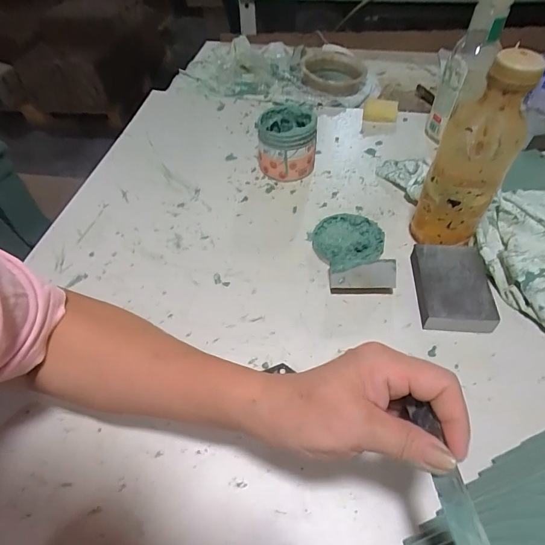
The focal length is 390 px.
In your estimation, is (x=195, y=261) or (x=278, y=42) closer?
(x=195, y=261)

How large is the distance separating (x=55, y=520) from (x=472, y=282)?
1.420 ft

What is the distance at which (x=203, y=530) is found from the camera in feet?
0.969

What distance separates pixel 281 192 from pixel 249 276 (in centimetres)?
16.0

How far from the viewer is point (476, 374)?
36.6cm

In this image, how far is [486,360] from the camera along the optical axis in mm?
374

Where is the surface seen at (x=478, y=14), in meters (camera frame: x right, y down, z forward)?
(0.262, -0.328, 0.492)

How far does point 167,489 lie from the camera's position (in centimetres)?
31.2

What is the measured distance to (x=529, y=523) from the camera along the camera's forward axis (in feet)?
0.655

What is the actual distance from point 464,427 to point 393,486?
0.419 feet

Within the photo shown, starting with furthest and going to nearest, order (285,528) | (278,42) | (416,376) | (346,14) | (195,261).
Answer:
1. (346,14)
2. (278,42)
3. (195,261)
4. (285,528)
5. (416,376)

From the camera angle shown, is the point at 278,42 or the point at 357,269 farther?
the point at 278,42

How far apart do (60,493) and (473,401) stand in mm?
360

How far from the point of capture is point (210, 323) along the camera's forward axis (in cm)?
41.3

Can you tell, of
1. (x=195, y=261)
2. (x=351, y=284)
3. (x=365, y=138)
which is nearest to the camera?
(x=351, y=284)

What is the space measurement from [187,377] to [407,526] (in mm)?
202

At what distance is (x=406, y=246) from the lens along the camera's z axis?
0.476m

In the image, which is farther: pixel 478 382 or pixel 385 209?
pixel 385 209

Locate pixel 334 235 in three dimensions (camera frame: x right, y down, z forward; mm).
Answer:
(77, -45, 475)

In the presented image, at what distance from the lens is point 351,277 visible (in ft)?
1.358

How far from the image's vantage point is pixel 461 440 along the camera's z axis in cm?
21.2

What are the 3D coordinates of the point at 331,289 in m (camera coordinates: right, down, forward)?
(0.066, 0.018, 0.430)

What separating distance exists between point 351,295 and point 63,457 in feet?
1.024
